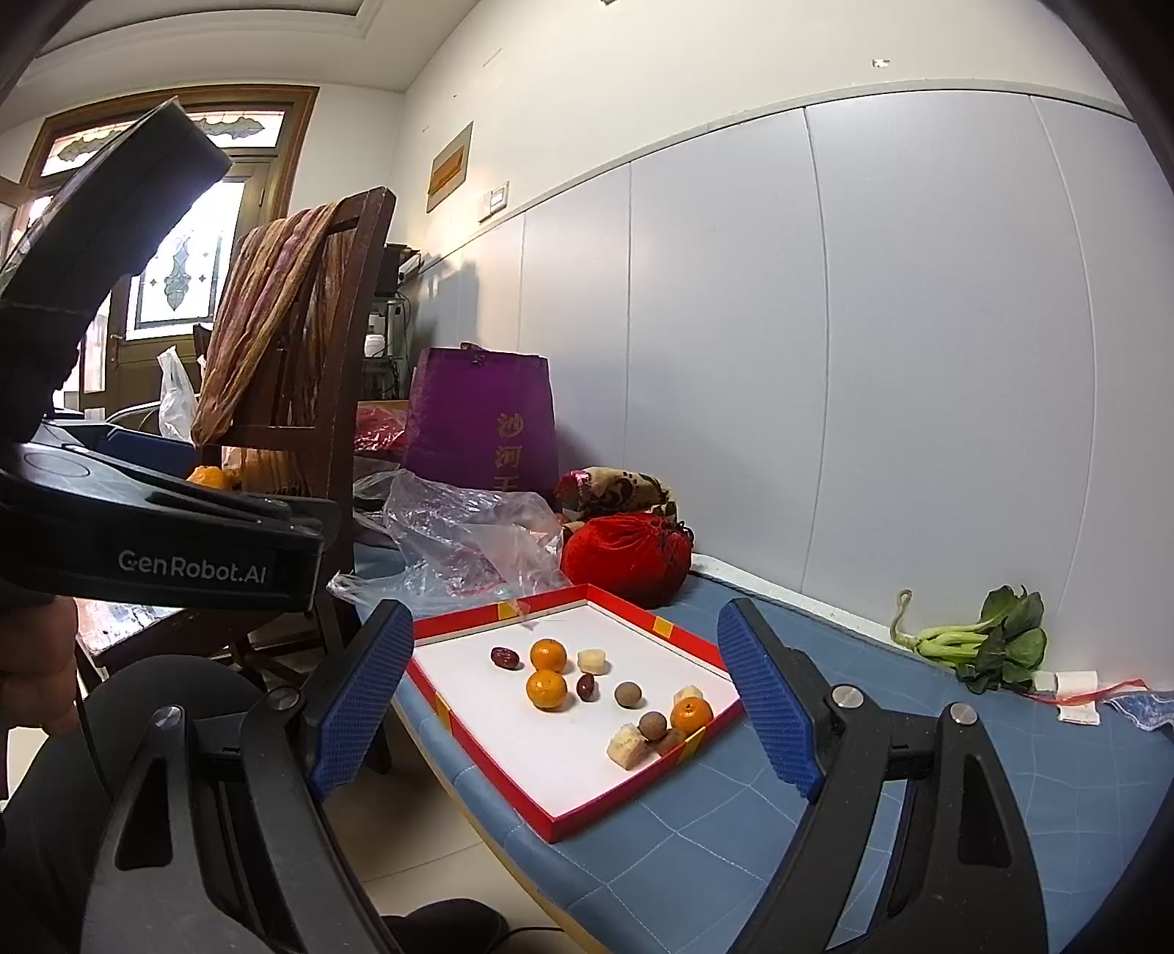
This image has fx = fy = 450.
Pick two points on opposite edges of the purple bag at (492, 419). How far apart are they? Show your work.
Physical span ~ 24.9 cm
Edges: (409, 410), (554, 427)
Apparent span = sqrt((554 - 409)**2 + (427 - 410)**2) = 146 px
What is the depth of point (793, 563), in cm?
59.4
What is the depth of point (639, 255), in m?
0.78
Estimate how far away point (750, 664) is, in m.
0.10
